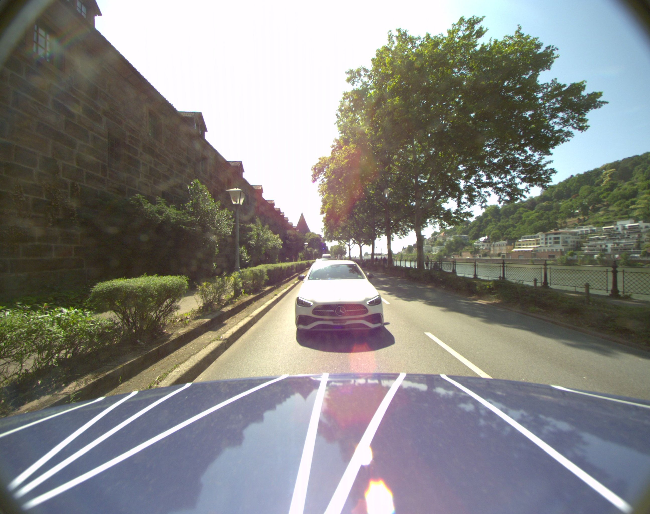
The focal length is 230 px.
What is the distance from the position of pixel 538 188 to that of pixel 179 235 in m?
22.3

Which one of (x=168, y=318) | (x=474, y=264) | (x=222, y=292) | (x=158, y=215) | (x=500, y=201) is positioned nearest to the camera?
(x=168, y=318)

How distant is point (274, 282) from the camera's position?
10697 mm

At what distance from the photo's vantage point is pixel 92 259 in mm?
7531

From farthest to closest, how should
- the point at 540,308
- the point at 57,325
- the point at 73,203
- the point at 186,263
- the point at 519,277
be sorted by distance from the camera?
the point at 519,277 → the point at 186,263 → the point at 73,203 → the point at 540,308 → the point at 57,325

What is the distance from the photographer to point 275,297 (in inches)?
328

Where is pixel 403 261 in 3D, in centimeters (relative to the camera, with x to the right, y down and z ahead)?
(1216, 30, 3578)

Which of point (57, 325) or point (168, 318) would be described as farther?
point (168, 318)

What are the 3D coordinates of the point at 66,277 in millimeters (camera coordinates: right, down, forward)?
(-7794, 543, 6840)

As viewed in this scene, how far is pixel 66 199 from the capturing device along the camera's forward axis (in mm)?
6848

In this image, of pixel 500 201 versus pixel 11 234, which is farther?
pixel 500 201

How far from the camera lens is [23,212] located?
19.2ft

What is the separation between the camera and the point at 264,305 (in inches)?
284

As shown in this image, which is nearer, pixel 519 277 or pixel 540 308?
pixel 540 308

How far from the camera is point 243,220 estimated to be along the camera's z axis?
71.8 ft

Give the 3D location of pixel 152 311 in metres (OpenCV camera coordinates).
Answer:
(-2.41, 0.72, 3.16)

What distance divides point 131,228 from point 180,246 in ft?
7.71

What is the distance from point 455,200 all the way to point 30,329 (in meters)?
28.1

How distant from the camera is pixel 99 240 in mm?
7474

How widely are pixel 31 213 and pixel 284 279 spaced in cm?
948

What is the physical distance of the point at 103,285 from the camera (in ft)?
26.3

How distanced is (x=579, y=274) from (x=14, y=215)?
18259 mm

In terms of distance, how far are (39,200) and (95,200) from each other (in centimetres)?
143
